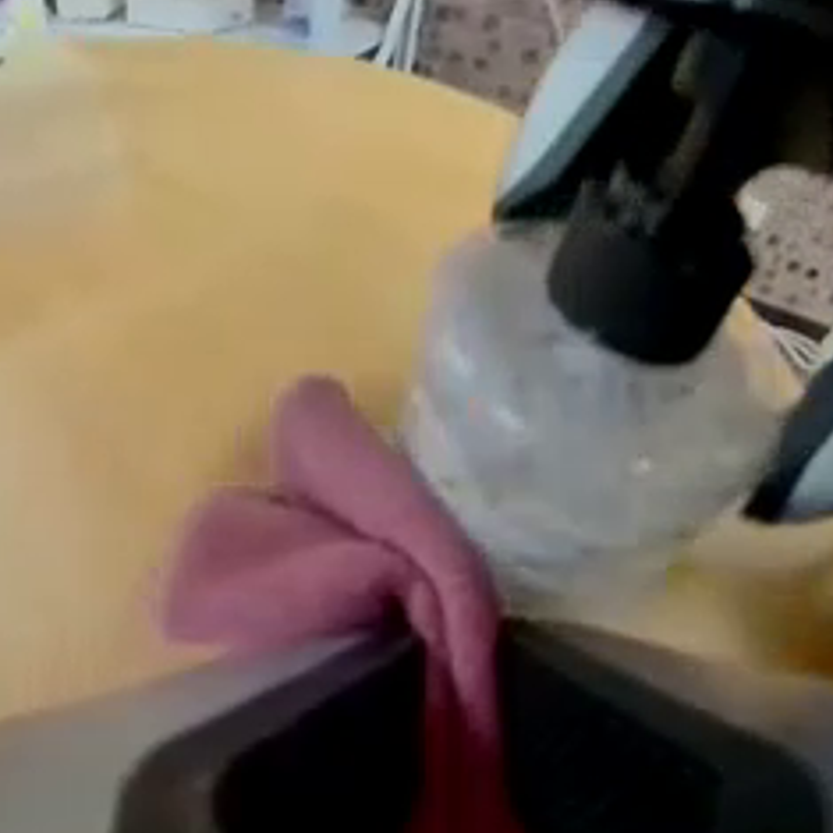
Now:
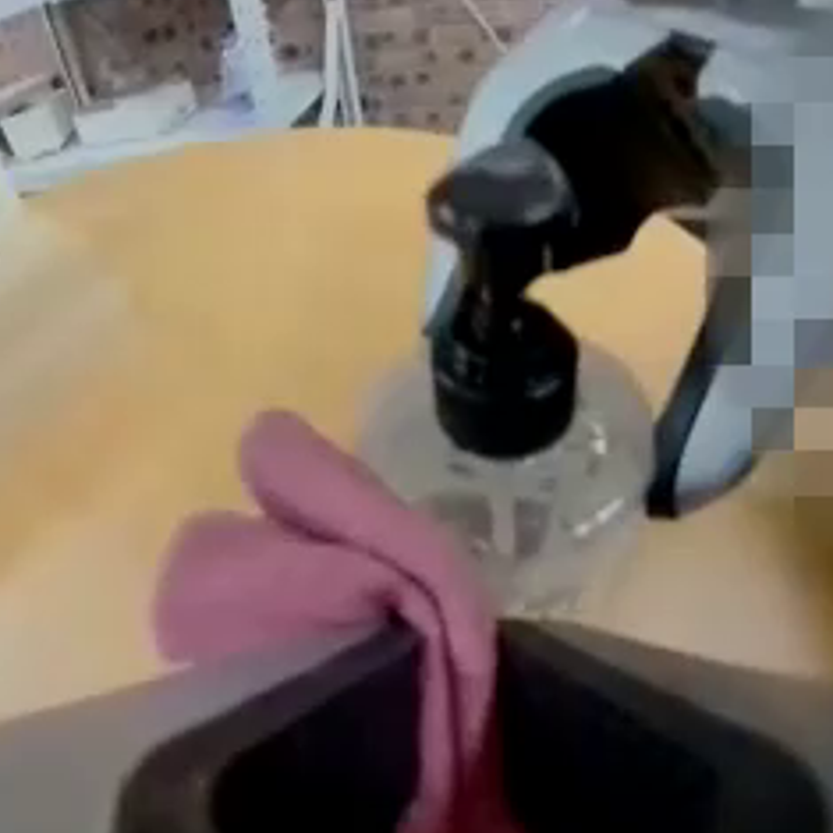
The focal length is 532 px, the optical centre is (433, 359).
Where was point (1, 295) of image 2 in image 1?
out of view
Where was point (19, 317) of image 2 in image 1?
[7, 128]
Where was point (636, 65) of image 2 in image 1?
moved
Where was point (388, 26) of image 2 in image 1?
[462, 2]
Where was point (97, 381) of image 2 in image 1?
[67, 223]
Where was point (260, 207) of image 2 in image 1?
[292, 112]
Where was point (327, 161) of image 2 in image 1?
[373, 92]
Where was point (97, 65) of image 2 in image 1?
out of view
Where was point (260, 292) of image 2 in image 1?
[268, 187]
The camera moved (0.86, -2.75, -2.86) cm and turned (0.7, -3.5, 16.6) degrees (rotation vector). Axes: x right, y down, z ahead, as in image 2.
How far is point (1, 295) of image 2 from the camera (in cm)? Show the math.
Match in image 1: out of view, so can't triangulate
Estimated depth ≈ 26.2 cm
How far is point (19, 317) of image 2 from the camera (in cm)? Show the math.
Match in image 1: (7, 128)
Lens distortion: too large to triangulate
Estimated depth ≈ 27.1 cm
